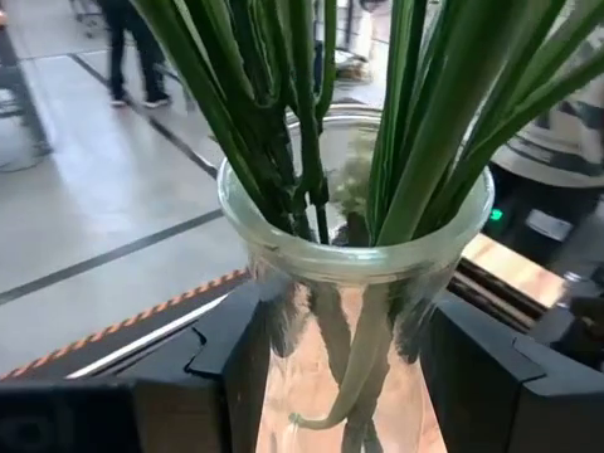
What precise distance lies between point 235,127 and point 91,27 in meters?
5.075

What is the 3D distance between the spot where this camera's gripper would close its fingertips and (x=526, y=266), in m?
0.726

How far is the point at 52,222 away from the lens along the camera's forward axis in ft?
7.186

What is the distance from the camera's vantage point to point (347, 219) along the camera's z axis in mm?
96

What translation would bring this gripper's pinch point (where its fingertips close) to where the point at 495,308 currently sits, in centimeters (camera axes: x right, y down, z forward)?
(29.1, 10.9, 52.0)

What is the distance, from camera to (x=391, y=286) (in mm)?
72

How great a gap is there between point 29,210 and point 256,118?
265.3 cm

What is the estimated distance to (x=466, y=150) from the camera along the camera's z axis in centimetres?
6.8

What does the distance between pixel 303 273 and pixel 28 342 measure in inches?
73.92

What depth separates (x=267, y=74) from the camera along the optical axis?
7.1 cm

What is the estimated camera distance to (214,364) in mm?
62

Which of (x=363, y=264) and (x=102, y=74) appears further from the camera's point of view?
(x=102, y=74)

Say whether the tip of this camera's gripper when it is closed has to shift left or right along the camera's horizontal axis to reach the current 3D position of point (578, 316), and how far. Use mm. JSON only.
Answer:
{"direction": "right", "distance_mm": 346}

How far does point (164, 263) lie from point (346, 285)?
2.017 meters

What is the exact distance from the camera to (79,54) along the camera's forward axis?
4.120 meters

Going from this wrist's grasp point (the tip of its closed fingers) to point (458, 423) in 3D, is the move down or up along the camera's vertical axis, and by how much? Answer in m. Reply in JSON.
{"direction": "down", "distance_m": 0.021}

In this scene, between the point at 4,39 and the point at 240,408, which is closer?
the point at 240,408

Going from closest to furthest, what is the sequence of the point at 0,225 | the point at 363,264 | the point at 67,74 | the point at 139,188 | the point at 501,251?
1. the point at 363,264
2. the point at 501,251
3. the point at 0,225
4. the point at 139,188
5. the point at 67,74

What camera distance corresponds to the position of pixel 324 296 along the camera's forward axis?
76 mm

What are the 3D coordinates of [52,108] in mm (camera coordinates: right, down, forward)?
(-2041, -961, 3358)

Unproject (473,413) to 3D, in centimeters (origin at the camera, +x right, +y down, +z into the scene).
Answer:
(3.3, 3.6, 7.7)

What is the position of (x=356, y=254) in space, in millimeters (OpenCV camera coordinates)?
(9, 5, 70)

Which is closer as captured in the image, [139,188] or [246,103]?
[246,103]

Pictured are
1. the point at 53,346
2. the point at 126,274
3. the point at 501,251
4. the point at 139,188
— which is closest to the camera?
the point at 501,251

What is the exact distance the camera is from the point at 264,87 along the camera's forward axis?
0.071 metres

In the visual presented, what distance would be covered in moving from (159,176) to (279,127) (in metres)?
2.709
